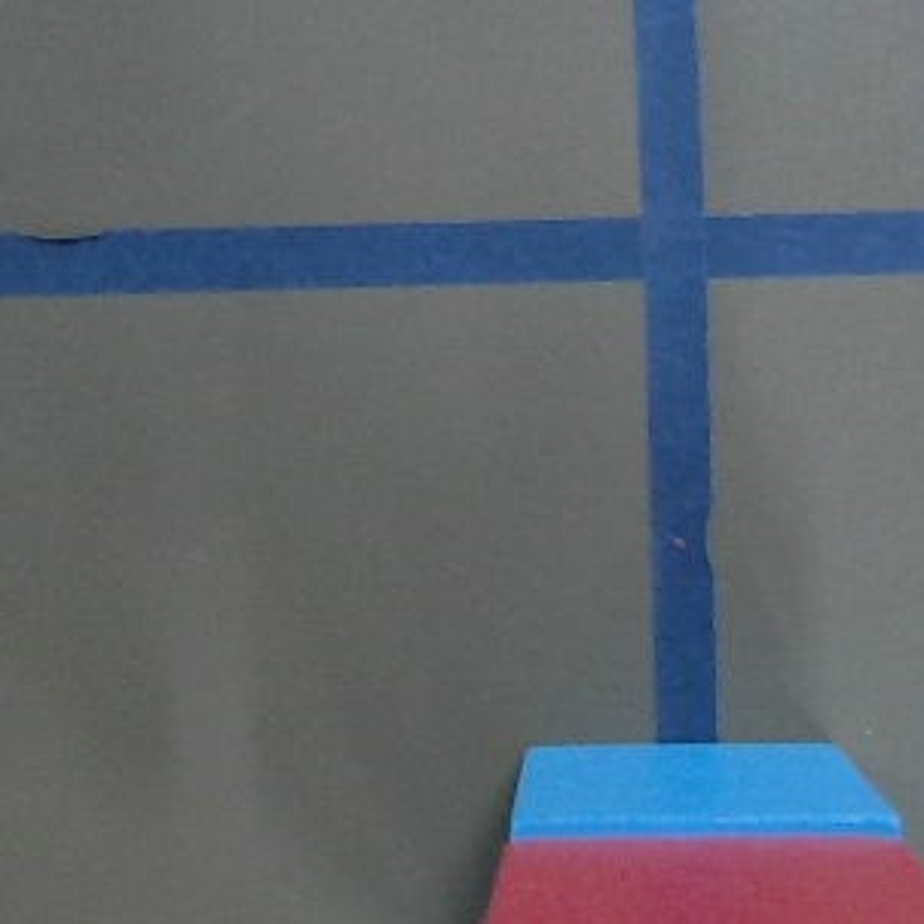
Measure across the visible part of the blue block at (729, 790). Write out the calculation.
Physical size ~ 5.0 cm
Endpoints: (518, 792), (876, 789)
Size in the image = sqrt((876 - 518)**2 + (792 - 789)**2) = 358 px
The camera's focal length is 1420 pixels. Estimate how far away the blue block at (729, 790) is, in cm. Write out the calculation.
Distance from the camera = focal length * physical size / size in the image = 1420 * 5.0 / 358 = 19.8 cm
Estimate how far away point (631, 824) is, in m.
0.18
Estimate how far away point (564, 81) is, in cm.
22.6
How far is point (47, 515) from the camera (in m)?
0.22
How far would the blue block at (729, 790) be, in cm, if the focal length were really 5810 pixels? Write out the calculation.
Distance from the camera = focal length * physical size / size in the image = 5810 * 5.0 / 358 = 81.1 cm
